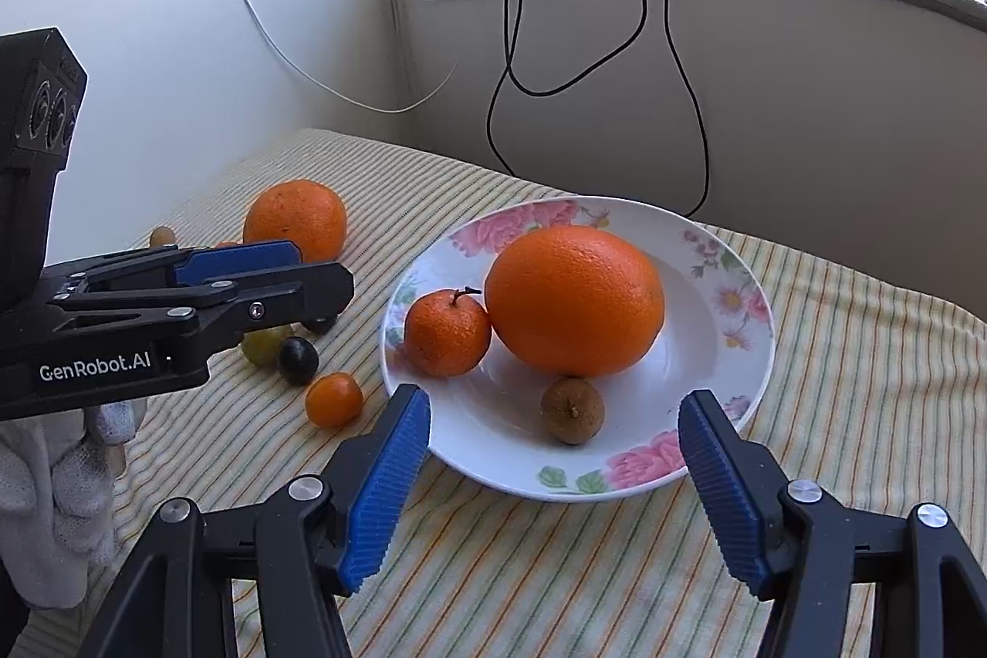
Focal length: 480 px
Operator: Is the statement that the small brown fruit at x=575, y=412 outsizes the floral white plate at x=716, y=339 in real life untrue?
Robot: Yes
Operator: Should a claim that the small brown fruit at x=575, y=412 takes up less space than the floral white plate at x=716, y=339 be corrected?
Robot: No
